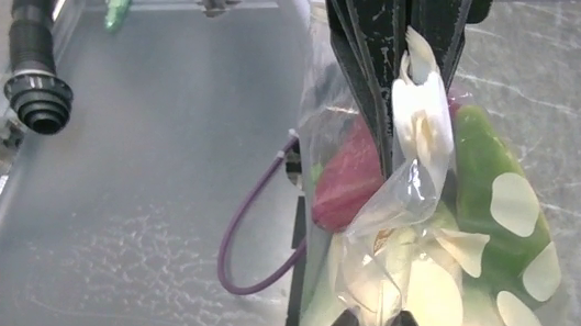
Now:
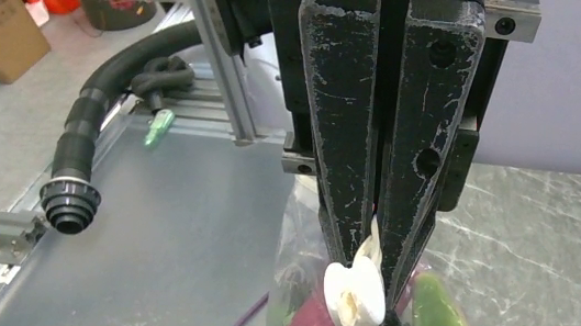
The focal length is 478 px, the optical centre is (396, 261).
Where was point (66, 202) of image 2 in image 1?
[35, 98]
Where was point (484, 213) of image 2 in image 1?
[491, 57]
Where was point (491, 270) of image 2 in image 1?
[503, 118]
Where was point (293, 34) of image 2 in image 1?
moved
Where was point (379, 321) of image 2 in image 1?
moved
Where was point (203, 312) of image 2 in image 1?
[206, 197]
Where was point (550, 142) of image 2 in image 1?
out of view
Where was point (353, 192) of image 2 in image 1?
moved
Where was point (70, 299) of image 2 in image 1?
[67, 201]
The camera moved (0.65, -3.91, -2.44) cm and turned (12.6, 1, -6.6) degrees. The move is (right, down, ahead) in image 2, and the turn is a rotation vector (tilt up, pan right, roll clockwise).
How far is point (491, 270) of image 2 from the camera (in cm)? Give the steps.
Same point in image 1: (503, 118)
Lens distortion: small
Without the rotation = (503, 118) rotated by (-12.6, -1, 6.6) degrees = (500, 239)
Disparity in y = 239 - 270 = -31 px
Pixels from centre = 239 - 261 = -22 px
Depth = (focal length * move down - pixels from centre * move ahead) / disparity = (478 * (-3.91) - (-22) * (-2.44)) / (-31) = (-1868.98 - 53.68) / (-31) = -1922.66 / (-31) = 62.0 cm
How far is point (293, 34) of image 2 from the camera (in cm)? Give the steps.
Same point in image 1: it moved, so can't triangulate
Depth: about 14.3 cm
